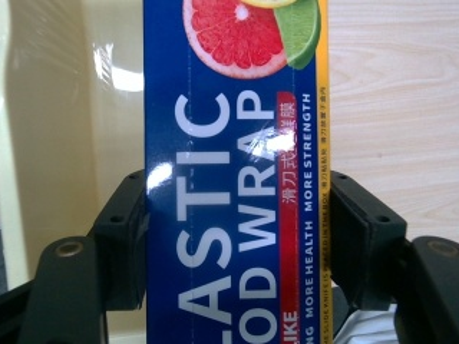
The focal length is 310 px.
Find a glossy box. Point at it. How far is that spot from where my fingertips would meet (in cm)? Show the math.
Where the fingertips would meet: at (230, 192), depth ≈ 11.4 cm
Glossy box: at (237, 178), depth ≈ 8.4 cm
Forward = object depth − fingertip depth = 8.4 − 11.4 = -3.0 cm
Right of the fingertips ≈ -0.1 cm
Down from the fingertips ≈ -0.6 cm
Straight-line distance = √(forward² + right² + down²) = √((-3.0)² + (-0.1)² + (-0.6)²) = 3.1 cm
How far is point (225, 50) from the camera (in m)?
0.084
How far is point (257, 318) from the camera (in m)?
0.084
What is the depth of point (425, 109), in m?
0.346
